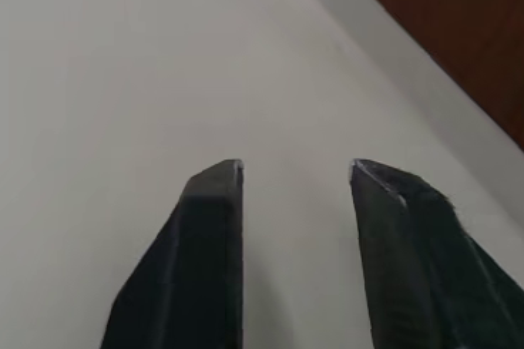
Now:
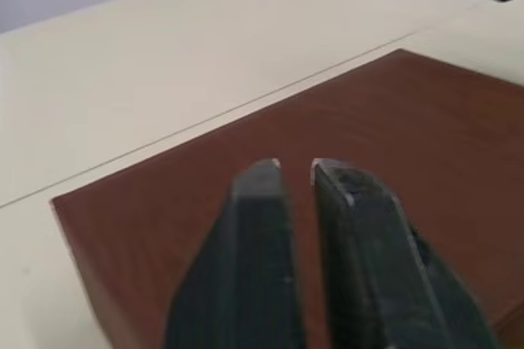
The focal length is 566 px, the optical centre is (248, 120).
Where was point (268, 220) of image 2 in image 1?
on the gripper
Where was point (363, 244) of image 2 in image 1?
on the gripper
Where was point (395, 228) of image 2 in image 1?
on the gripper
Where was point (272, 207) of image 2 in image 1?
on the gripper
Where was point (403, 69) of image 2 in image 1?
out of view
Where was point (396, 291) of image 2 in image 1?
on the gripper
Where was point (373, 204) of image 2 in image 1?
on the gripper
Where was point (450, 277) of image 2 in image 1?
on the gripper
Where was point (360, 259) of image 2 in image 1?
on the gripper
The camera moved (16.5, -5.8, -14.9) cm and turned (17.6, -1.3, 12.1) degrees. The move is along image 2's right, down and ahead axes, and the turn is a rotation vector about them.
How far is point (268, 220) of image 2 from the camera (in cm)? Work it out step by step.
Same point in image 1: it moves with the camera, so can't triangulate
Depth ≈ 7.3 cm
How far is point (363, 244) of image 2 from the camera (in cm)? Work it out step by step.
Same point in image 1: it moves with the camera, so can't triangulate
Depth ≈ 6.8 cm
